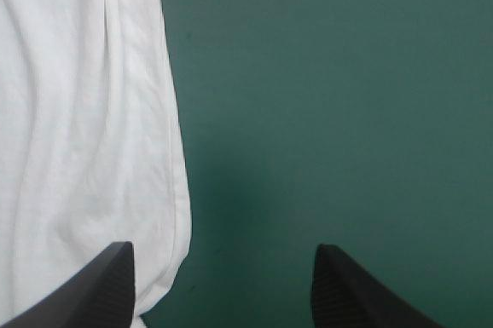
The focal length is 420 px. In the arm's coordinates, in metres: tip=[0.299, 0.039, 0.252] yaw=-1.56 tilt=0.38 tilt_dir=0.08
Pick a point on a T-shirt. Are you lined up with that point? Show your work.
T-shirt: at (59, 148)
Where the gripper would land: (226, 212)
Error right in the image ~ -0.111 m
Error up in the image ~ 0.041 m
Image right, in the arm's axes = (cos(yaw), sin(yaw)) = (cos(-1.56), sin(-1.56)) = (0.011, -1.000)
Image up, in the arm's axes = (-sin(yaw), cos(yaw)) = (1.000, 0.011)
Move = error right * image right + error up * image up = -0.111 * (0.011, -1.000) + 0.041 * (1.000, 0.011) = (0.040, 0.111) m
New position = tip + move = (0.299, 0.039) + (0.040, 0.111) = (0.339, 0.150) m
Distance to move = sqrt(0.040**2 + 0.111**2) = 0.118 m
Lined up (within 0.02 m)? 0.118 >= 0.02, so no
